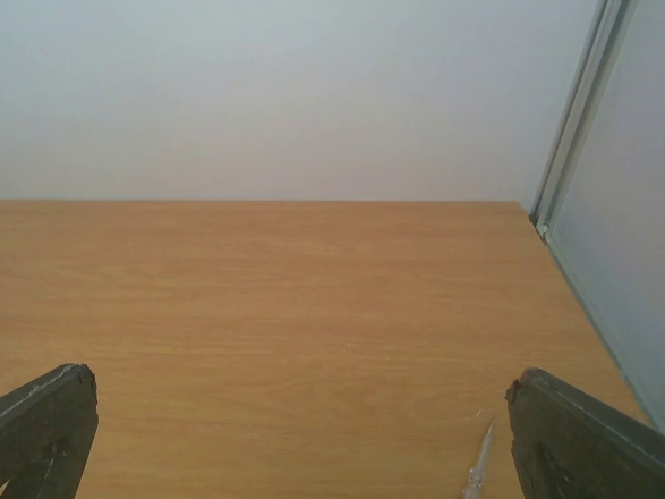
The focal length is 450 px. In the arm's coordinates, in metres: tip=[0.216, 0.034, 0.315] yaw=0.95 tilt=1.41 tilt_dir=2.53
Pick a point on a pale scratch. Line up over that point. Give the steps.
Pale scratch: pixel (478, 468)
Spot straight below the gripper: below the picture
Gap right in the picture ~ 0.135 m
Gap up in the picture ~ 0.134 m
Picture right, in the arm's axes = (cos(yaw), sin(yaw)) = (cos(0.95), sin(0.95)) = (0.582, 0.813)
Picture up, in the arm's axes = (-sin(yaw), cos(yaw)) = (-0.813, 0.582)
Move = gap right * picture right + gap up * picture up = 0.135 * (0.582, 0.813) + 0.134 * (-0.813, 0.582) = (-0.030, 0.188) m
Goal = tip + move = (0.216, 0.034) + (-0.030, 0.188) = (0.186, 0.222) m
Distance to move = sqrt((-0.030)**2 + 0.188**2) = 0.190 m
Lined up before moving (within 0.02 m)? 0.190 >= 0.02, so no
